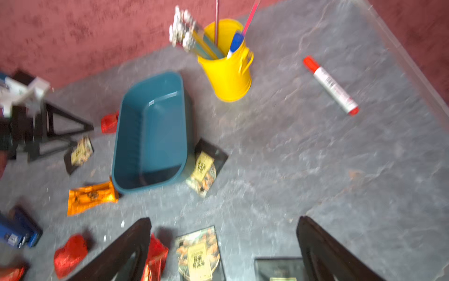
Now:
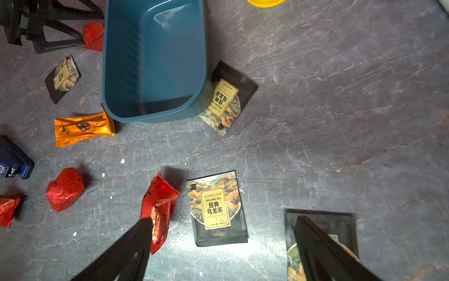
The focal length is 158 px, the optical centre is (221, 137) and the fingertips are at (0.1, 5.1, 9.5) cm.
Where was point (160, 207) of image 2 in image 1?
[152, 264]
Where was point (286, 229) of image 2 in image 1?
[256, 277]
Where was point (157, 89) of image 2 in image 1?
[154, 160]
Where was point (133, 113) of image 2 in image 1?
[134, 184]
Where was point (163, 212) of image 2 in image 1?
[155, 269]
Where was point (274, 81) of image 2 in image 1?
[239, 152]
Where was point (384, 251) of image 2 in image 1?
out of view
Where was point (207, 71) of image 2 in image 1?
[189, 147]
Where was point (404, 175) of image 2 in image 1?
[336, 221]
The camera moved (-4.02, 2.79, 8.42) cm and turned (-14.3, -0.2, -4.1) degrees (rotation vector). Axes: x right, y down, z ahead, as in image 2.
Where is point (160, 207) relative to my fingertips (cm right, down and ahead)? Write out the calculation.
Match in image 1: (152, 264)
Lens distortion: small
With the camera's turn undone = (152, 264) rotated by (14.3, 0.2, 4.1) degrees = (156, 205)
Shift in x = 156 - 160 = -4 px, too small to triangulate
Depth by eye ~ 21.4 cm
Right of the camera ~ -8.2 cm
Down from the camera ~ 8.8 cm
Offset = (right, down, depth) - fingertips = (-8.2, 8.8, 21.4) - (0.1, 5.1, 9.5) = (-8.3, 3.7, 11.9) cm
Between the fingers? no
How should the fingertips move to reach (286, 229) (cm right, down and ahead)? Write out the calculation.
Match in image 1: (256, 277)
Lens distortion: small
With the camera's turn undone = (256, 277) rotated by (14.3, 0.2, 4.1) degrees = (244, 220)
Shift in x = 244 - 286 = -42 px
Pixels from centre = 244 - 221 = 23 px
Depth = (focal length * move right - pixels from centre * move ahead) / shift = (158 * (-4.02) - 23 * 8.42) / (-42) = (-635.16 - 193.66) / (-42) = -828.82 / (-42) = 19.7 cm
Right of the camera ~ 8.1 cm
Down from the camera ~ 10.8 cm
Offset = (right, down, depth) - fingertips = (8.1, 10.8, 19.7) - (0.1, 5.1, 9.5) = (8.0, 5.7, 10.2) cm
Between the fingers? no
